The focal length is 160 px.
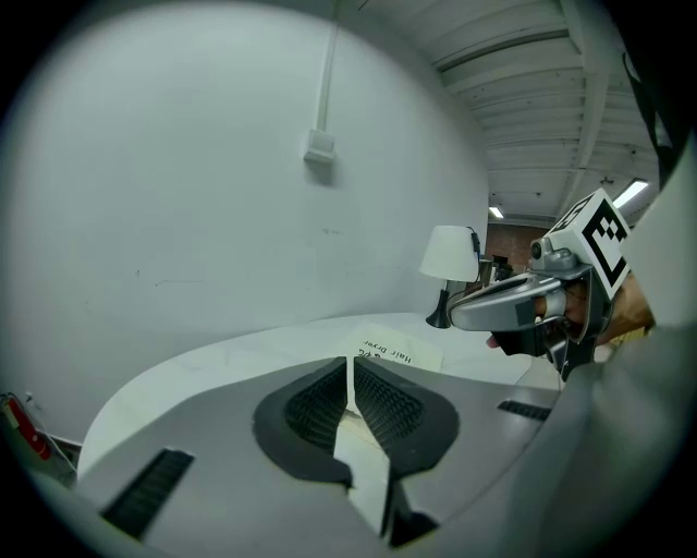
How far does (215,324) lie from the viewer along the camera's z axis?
0.383 meters

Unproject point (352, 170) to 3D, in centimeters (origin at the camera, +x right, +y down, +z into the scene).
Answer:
(1.4, -38.3, 51.3)

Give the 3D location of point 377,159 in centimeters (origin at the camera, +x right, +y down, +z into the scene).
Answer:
(11.4, -47.2, 55.6)

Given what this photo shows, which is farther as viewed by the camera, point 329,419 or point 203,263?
point 203,263

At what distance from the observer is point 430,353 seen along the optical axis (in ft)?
1.148

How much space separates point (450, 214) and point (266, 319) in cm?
116.2

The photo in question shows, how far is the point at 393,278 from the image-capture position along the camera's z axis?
0.742 metres

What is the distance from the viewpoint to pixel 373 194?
0.581 metres

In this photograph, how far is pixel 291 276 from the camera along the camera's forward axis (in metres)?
0.486

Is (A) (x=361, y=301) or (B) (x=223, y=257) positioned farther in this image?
(A) (x=361, y=301)

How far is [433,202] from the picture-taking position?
31.72 inches

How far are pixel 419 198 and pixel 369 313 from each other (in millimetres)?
612

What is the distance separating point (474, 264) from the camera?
428mm

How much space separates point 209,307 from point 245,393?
0.461 metres

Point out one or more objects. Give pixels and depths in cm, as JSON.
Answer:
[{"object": "bag", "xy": [398, 352], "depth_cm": 32.2}]

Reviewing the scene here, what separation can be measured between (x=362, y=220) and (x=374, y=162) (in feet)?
0.789

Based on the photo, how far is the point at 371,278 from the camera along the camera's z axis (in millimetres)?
666
